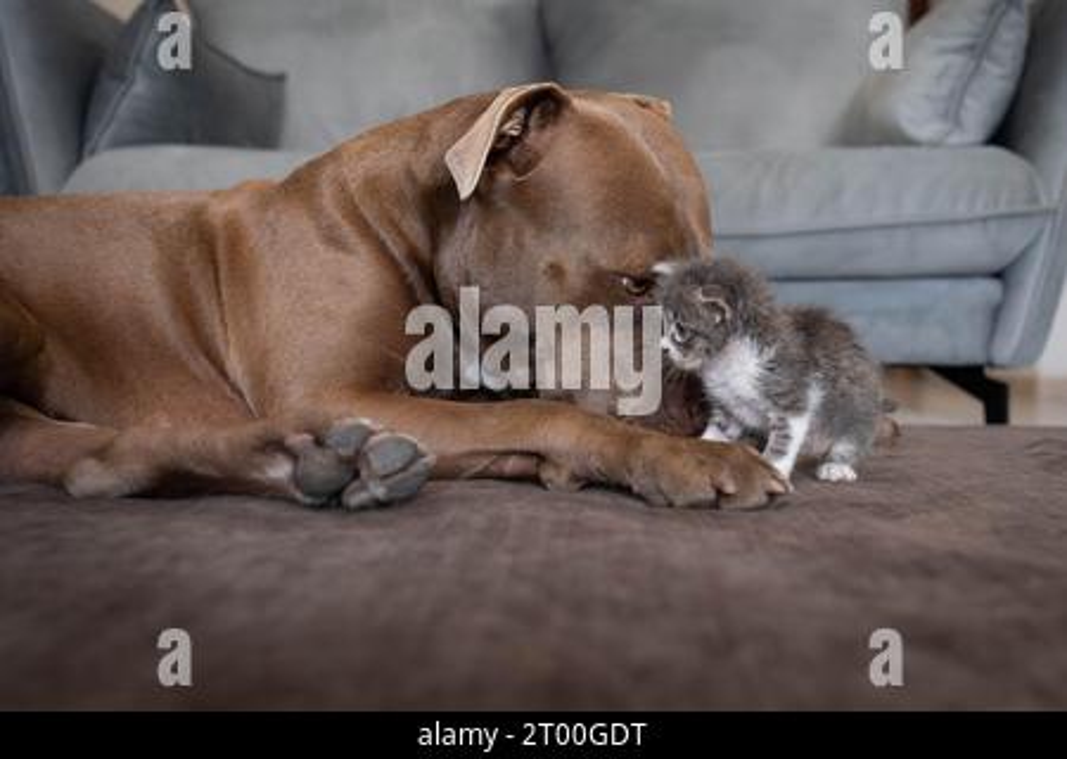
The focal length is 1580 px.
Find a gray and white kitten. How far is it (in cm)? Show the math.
Position in the image: (771, 366)
Edges: (657, 266), (869, 451)
Span in pixels = sqrt((869 - 657)**2 + (451 - 266)**2) = 281 px
Real span ~ 18.0 cm
Distance = focal length * real span / span in pixels = 1580 * 18.0 / 281 = 101.2 cm
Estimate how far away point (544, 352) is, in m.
1.015
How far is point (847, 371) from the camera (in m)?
1.027
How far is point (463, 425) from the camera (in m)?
0.953
